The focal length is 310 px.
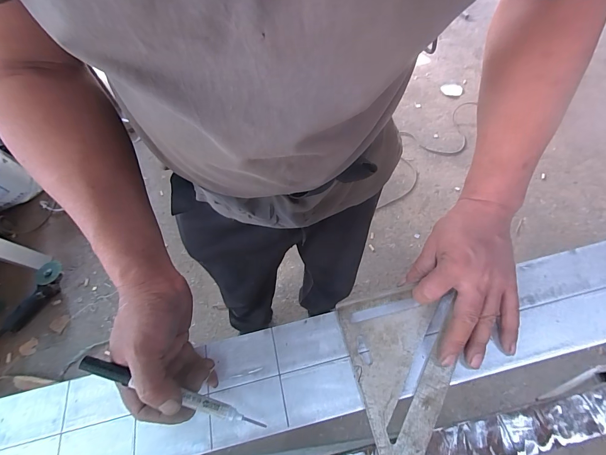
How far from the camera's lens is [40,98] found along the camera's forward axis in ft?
0.915

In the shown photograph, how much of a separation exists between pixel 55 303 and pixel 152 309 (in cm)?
149.6

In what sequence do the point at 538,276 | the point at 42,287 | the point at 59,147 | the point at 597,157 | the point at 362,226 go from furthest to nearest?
the point at 597,157 > the point at 42,287 > the point at 362,226 > the point at 538,276 > the point at 59,147

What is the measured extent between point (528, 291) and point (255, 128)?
13.76 inches

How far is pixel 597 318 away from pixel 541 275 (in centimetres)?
6.4

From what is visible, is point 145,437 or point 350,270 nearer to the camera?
point 145,437

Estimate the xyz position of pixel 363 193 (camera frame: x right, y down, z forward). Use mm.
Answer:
(94, -53, 488)

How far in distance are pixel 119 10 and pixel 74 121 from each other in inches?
6.33

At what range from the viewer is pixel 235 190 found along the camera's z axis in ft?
1.059

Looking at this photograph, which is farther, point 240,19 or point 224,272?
point 224,272

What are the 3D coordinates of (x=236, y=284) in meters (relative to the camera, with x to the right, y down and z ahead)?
(-0.151, 0.129, 0.715)

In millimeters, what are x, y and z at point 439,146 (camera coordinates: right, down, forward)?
(742, -438, 1703)

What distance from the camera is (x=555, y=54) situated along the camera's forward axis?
28.2 centimetres

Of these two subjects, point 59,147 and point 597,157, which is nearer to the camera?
point 59,147

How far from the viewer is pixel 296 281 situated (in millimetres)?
1354

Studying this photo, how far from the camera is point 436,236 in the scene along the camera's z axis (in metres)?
0.350

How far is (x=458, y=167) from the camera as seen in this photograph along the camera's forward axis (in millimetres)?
1594

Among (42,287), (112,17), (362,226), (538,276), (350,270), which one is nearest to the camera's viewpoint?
(112,17)

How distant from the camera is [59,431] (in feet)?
1.054

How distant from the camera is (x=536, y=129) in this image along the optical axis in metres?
0.300

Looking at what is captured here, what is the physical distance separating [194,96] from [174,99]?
0.54 inches

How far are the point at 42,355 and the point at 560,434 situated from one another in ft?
5.372

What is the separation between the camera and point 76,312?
135.4 centimetres
